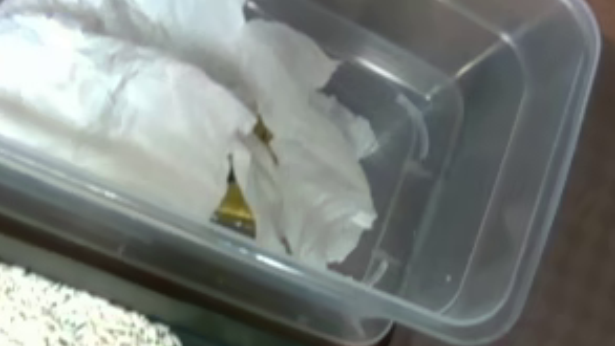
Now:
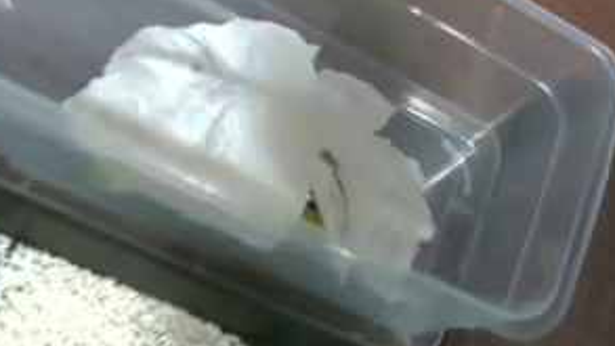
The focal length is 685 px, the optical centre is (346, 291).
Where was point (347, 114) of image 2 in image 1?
[279, 74]
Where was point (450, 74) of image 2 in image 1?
[404, 18]
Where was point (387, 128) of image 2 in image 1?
[330, 85]
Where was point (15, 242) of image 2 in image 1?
out of view
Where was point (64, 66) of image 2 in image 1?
out of view
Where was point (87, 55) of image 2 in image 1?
out of view
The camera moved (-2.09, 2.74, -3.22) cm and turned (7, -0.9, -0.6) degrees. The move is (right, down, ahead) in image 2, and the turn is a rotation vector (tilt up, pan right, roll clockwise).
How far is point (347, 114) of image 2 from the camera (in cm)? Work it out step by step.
In image 1: (279, 74)
Lens distortion: small
With the camera's turn undone = (279, 74) rotated by (-7, 0.9, 0.6) degrees = (293, 163)
Shift in x = 293 - 347 = -54 px
Pixels from centre = 293 - 346 = -53 px
Depth = (focal length * move right - pixels from centre * move ahead) / shift = (685 * (-2.09) - (-53) * (-3.22)) / (-54) = (-1431.65 - 170.66) / (-54) = -1602.31 / (-54) = 29.7 cm
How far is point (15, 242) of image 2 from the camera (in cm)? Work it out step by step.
In image 1: out of view, so can't triangulate
Depth: about 29.2 cm
